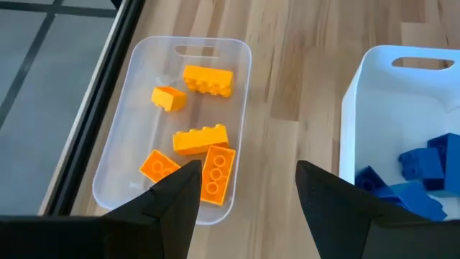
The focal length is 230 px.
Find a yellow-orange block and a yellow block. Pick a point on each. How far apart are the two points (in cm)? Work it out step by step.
Yellow-orange block: at (205, 79), depth ≈ 30.3 cm
Yellow block: at (192, 142), depth ≈ 27.7 cm
Difference in the image plane ≈ 8.2 cm
Depth difference = 30.3 - 27.7 = 2.6 cm
Straight-line distance = √(difference in the image plane² + depth difference²) = √(8.2² + 2.6²) = 8.6 cm
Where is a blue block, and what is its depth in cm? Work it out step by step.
Location: (420, 162)
Edges: (416, 149), (426, 188)
Span in the image = √((426 - 416)² + (188 - 149)²) = 40 px
Physical span ≈ 4.4 cm
Depth = focal length × physical span / span in the image = 230 × 4.4 / 40 = 25.3 cm
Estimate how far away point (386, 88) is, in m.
0.298
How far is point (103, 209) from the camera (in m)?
0.297
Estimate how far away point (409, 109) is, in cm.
29.3
